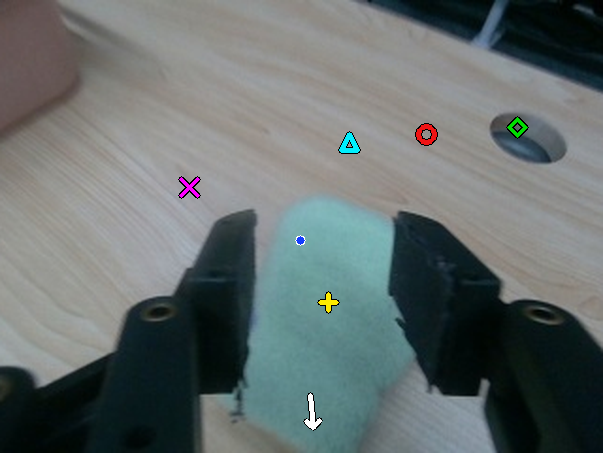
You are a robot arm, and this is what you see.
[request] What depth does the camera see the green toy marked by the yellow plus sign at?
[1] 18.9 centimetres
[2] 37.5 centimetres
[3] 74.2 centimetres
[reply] 1
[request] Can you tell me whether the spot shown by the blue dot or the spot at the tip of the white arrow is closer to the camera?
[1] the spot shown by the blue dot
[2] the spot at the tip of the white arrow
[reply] 2
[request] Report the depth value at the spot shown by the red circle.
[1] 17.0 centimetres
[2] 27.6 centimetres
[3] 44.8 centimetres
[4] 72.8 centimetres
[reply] 2
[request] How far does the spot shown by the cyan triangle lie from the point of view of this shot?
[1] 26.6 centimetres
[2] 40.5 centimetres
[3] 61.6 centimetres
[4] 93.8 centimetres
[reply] 1
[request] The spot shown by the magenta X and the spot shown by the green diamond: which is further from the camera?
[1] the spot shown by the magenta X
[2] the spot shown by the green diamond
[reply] 2
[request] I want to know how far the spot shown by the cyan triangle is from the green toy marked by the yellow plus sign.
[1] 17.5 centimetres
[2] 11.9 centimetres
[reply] 2
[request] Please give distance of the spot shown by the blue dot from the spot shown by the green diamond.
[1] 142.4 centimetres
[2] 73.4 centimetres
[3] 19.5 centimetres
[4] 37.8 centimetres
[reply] 3
